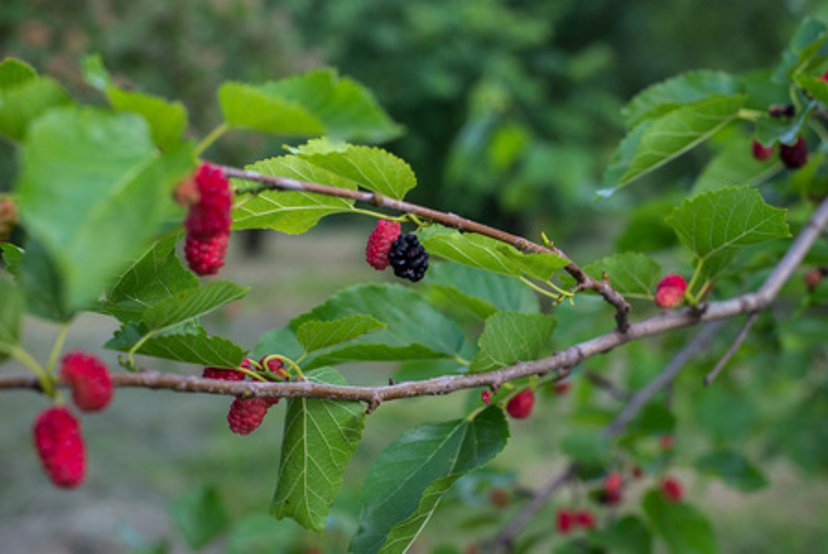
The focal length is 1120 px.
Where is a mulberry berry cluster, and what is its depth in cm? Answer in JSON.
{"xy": [209, 222], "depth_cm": 30.5}
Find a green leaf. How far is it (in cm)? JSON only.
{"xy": [94, 194], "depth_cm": 25.6}
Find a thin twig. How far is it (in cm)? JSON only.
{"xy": [441, 218], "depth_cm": 35.1}
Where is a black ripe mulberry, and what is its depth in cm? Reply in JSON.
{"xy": [408, 257], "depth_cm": 37.5}
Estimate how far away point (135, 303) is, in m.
0.370
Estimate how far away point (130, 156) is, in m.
0.268
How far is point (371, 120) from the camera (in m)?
0.288
